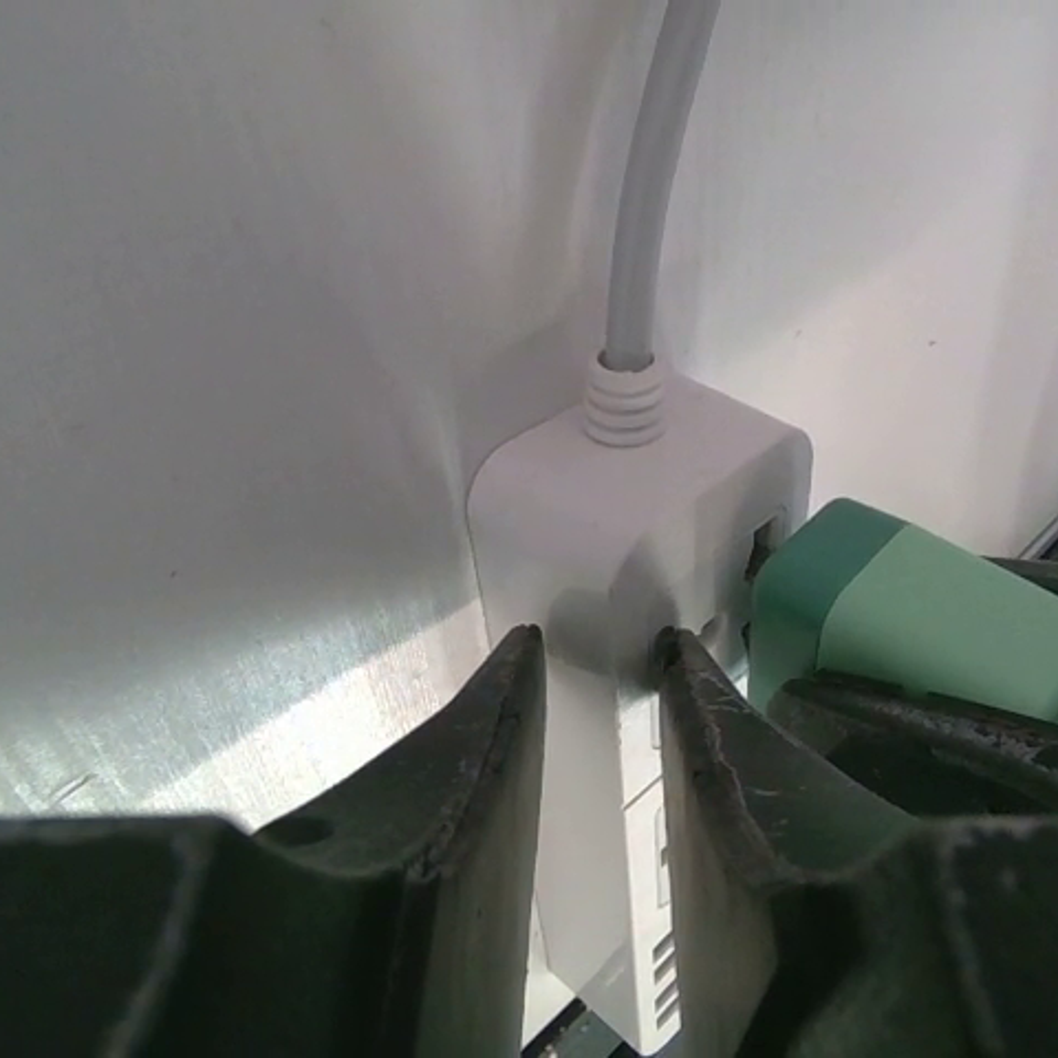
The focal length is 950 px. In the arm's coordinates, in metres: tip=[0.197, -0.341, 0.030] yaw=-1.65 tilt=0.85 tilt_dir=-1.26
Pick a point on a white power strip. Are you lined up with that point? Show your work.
White power strip: pixel (622, 534)
Where the gripper would land if lowered vertically: (601, 645)
Error right in the picture: about -0.002 m
Error up in the picture: about 0.024 m
Picture right, in the arm's axes = (cos(yaw), sin(yaw)) = (cos(-1.65), sin(-1.65)) = (-0.079, -0.997)
Picture up, in the arm's axes = (-sin(yaw), cos(yaw)) = (0.997, -0.079)
Move = error right * picture right + error up * picture up = -0.002 * (-0.079, -0.997) + 0.024 * (0.997, -0.079) = (0.024, 0.000) m
Goal = tip + move = (0.197, -0.341) + (0.024, 0.000) = (0.221, -0.341) m
Length of the move = sqrt(0.024^2 + 0.000^2) = 0.024 m
Lined up (within 0.02 m)? 0.024 >= 0.02, so no
